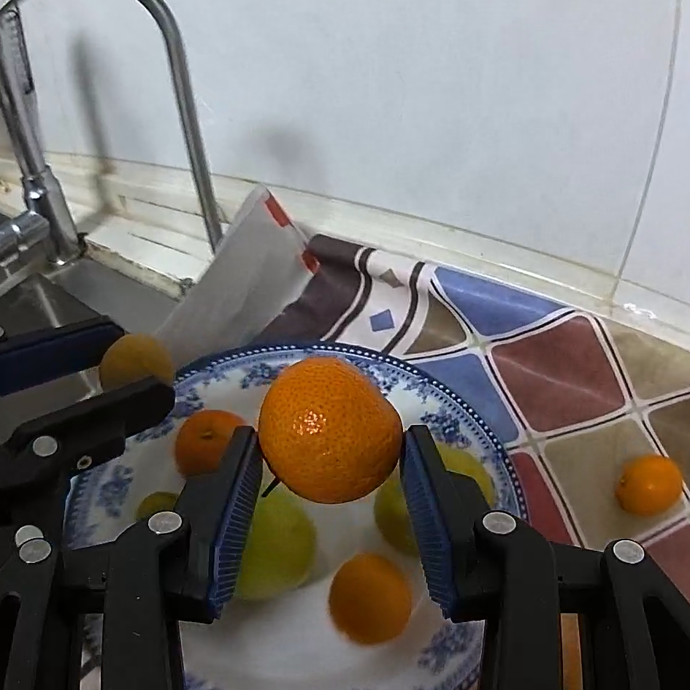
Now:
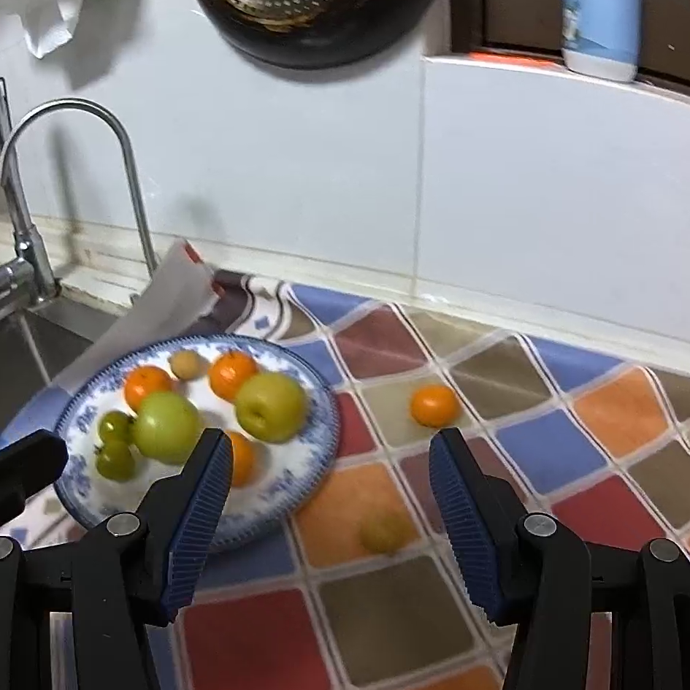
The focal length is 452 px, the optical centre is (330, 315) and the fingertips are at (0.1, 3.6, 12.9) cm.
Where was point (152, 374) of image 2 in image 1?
[221, 420]
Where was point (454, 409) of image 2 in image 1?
[673, 492]
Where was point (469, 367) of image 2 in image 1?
[678, 417]
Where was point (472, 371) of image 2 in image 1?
[679, 421]
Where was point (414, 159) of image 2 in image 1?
[654, 105]
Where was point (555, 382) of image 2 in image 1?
out of view
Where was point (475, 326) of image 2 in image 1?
out of view
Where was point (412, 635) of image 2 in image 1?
out of view
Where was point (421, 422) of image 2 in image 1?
[629, 509]
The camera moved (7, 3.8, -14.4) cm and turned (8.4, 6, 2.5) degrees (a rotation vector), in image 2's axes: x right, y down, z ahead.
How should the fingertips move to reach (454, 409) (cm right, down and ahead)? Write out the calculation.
Same point in image 1: (673, 492)
Lens distortion: too large to triangulate
Depth ≈ 30.9 cm
Right of the camera ≈ 8.8 cm
Down from the camera ≈ 6.7 cm
Offset = (right, down, depth) - fingertips = (8.8, 6.7, 30.9) - (0.1, 3.6, 12.9) = (8.7, 3.1, 18.0) cm
If I closed now, would that point be between the fingertips? no
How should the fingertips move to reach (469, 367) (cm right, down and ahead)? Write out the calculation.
Same point in image 1: (678, 417)
Lens distortion: too large to triangulate
Depth ≈ 35.6 cm
Right of the camera ≈ 11.4 cm
Down from the camera ≈ 4.2 cm
Offset = (right, down, depth) - fingertips = (11.4, 4.2, 35.6) - (0.1, 3.6, 12.9) = (11.3, 0.6, 22.7) cm
If I closed now, would that point be between the fingertips? no
